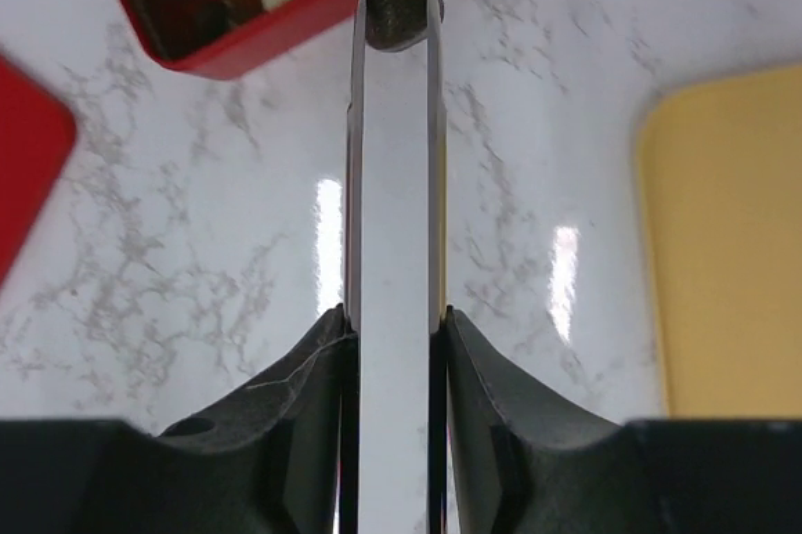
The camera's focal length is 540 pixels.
With pixel x growing to the right, is the gripper's x-coordinate smaller or larger than the red lid at pixel (18, 133)'s in the camera image?

larger

Would someone who claims the red lid at pixel (18, 133) lies right of the image centre be mistaken?

yes

